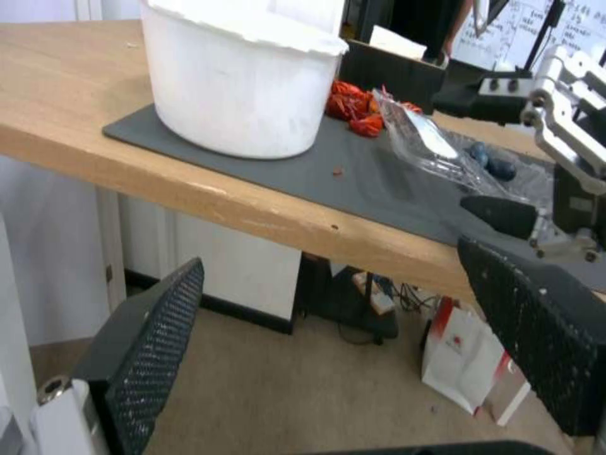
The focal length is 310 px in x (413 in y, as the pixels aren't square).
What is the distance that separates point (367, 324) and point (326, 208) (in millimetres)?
1059

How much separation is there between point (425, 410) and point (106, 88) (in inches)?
46.94

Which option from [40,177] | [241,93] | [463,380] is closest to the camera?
[241,93]

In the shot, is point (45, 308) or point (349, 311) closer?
point (45, 308)

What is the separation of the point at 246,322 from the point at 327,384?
14.25 inches

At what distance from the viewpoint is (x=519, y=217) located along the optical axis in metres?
0.255

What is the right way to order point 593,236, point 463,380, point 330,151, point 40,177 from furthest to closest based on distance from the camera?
1. point 463,380
2. point 40,177
3. point 330,151
4. point 593,236

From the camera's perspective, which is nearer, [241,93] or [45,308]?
[241,93]

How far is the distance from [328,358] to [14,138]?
1080 millimetres

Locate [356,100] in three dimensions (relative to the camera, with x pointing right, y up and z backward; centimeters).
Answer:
(8.8, 16.0, -50.7)

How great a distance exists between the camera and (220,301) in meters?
1.202

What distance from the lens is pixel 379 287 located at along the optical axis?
4.480 ft

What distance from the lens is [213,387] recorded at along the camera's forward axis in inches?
39.61

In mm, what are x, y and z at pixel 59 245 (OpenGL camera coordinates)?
(-730, -37, -902)

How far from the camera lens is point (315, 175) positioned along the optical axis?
12.32 inches

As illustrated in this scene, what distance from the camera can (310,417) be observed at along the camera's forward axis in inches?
39.61

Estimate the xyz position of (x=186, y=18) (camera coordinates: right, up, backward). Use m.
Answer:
(-0.090, 0.122, -0.234)

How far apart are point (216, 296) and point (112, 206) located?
1.432 ft

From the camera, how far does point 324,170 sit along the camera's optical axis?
0.326 m

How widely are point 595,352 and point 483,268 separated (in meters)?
0.040

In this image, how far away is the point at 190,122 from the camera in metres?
0.281

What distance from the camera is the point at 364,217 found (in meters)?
0.275
